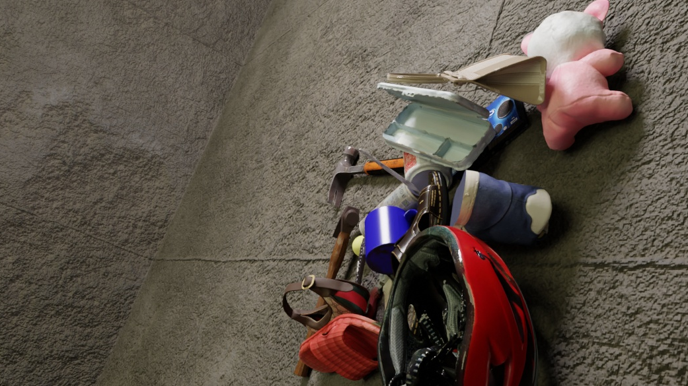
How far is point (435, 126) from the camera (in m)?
0.896
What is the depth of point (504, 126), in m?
0.951
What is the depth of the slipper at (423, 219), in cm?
89.9
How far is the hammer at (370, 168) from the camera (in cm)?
122.5
